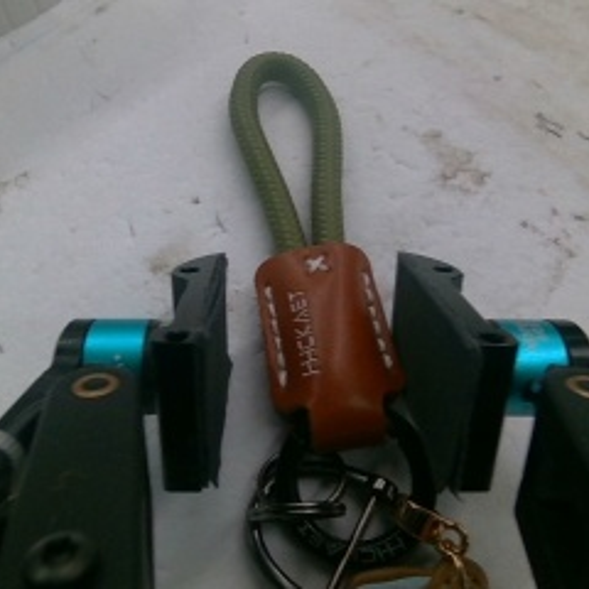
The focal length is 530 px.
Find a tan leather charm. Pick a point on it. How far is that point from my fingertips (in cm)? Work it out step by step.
Where the fingertips would meet: at (310, 329), depth ~ 11.4 cm
Tan leather charm: at (334, 369), depth ~ 9.2 cm
Ahead = object depth - fingertip depth = 9.2 - 11.4 = -2.2 cm
Right of the fingertips ~ 0.2 cm
Down from the fingertips ~ 0.5 cm
Distance = sqrt(ahead**2 + right**2 + down**2) = sqrt((-2.2)**2 + 0.2**2 + 0.5**2) = 2.3 cm
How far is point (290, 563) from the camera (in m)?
0.089
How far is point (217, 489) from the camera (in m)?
0.097
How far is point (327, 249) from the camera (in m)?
0.106
